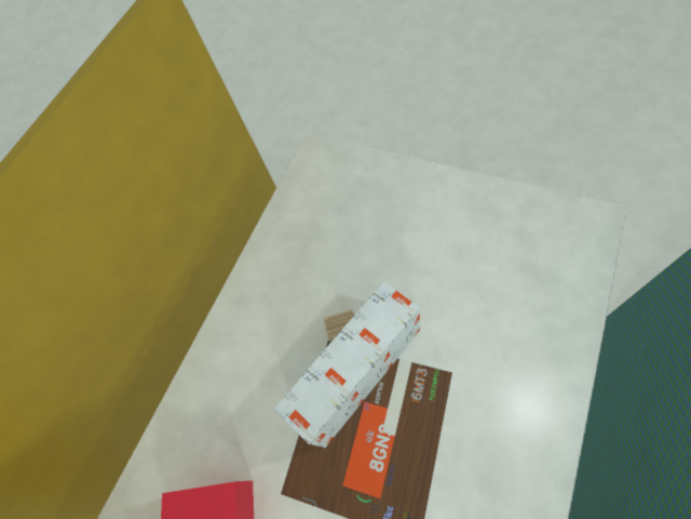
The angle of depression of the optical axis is 63 deg.
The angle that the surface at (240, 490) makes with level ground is 89 deg.
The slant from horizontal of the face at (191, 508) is 0 deg.
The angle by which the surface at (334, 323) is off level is 0 deg.
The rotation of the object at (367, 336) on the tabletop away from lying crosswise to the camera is 49 deg.
